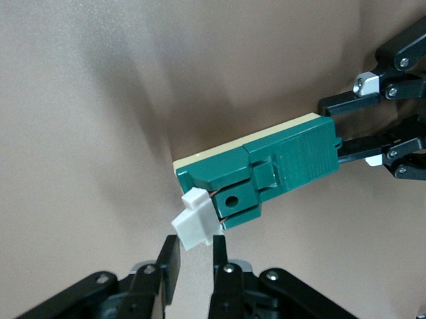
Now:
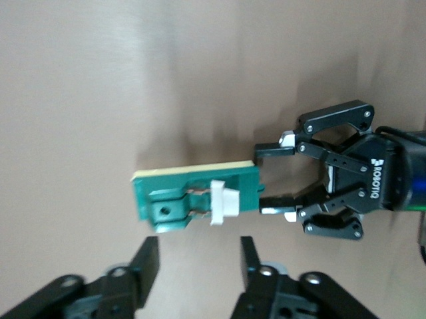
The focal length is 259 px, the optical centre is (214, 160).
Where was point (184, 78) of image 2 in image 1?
[208, 23]
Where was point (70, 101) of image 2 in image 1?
[70, 92]
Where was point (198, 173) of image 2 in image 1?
[256, 142]
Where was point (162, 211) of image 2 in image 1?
[227, 202]
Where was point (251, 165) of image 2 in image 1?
[317, 116]
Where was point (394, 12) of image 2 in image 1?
out of view
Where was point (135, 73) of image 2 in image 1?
[144, 32]
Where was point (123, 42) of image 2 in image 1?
out of view
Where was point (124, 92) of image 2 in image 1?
[136, 62]
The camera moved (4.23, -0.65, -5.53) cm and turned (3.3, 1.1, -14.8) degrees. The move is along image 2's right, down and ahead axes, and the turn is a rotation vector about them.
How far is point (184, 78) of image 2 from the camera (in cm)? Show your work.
Match in image 1: (208, 23)
Lens distortion: small
Corrected for the turn = (208, 23) rotated by (-3.3, -1.1, 14.8) degrees = (236, 44)
Parallax in x = 236 - 184 = 52 px
Pixels from centre = 236 - 214 = 22 px
Depth = (focal length * move right - pixels from centre * move ahead) / parallax = (259 * 4.23 - 22 * (-5.53)) / 52 = (1095.57 - (-121.66)) / 52 = 1217.23 / 52 = 23.4 cm
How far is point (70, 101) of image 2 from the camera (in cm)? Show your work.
Match in image 1: (70, 92)
Lens distortion: small
Corrected for the turn = (70, 92) rotated by (-3.3, -1.1, 14.8) degrees = (86, 72)
Parallax in y = 72 - 101 = -29 px
Pixels from centre = 72 - 160 = -88 px
Depth = (focal length * move down - pixels from centre * move ahead) / parallax = (259 * (-0.65) - (-88) * (-5.53)) / (-29) = (-168.35 - 486.64) / (-29) = -654.99 / (-29) = 22.6 cm
